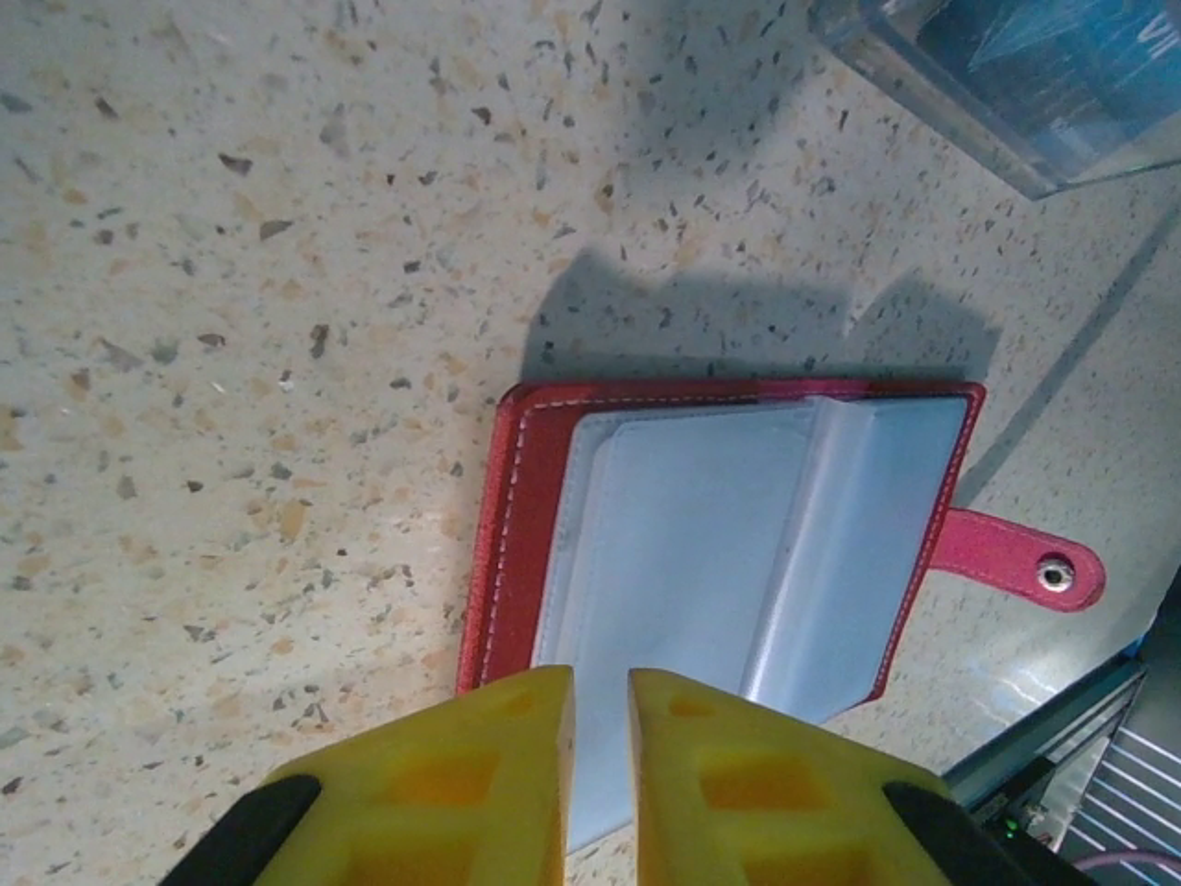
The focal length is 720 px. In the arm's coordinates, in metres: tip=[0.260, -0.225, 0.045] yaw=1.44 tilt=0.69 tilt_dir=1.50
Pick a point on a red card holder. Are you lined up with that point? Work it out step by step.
Red card holder: pixel (1030, 563)
Spot straight below the gripper: (488, 601)
Error right in the picture: about 0.171 m
Error up in the picture: about -0.054 m, ignoring height (the point only appears above the landing spot because of the viewpoint)
Picture right, in the arm's axes = (cos(yaw), sin(yaw)) = (cos(1.44), sin(1.44)) = (0.130, 0.991)
Picture up, in the arm's axes = (-sin(yaw), cos(yaw)) = (-0.991, 0.130)
Move = error right * picture right + error up * picture up = 0.171 * (0.130, 0.991) + (-0.054) * (-0.991, 0.130) = (0.076, 0.162) m
New position = tip + move = (0.260, -0.225) + (0.076, 0.162) = (0.336, -0.063) m
Distance to move = sqrt(0.076^2 + 0.162^2) = 0.179 m
Lined up (within 0.02 m)? 0.179 >= 0.02, so no
